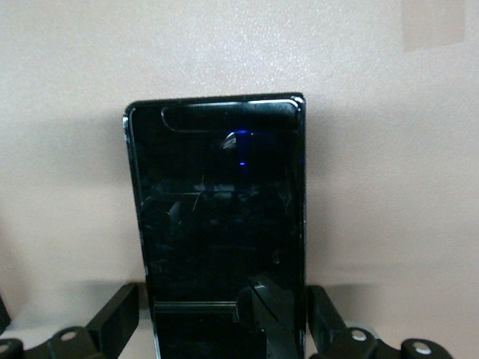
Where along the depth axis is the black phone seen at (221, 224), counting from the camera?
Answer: 4.7 inches
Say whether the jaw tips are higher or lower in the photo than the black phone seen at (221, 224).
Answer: Lower
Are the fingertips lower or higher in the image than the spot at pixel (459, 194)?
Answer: Lower
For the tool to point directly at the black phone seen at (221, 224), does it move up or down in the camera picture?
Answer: Up
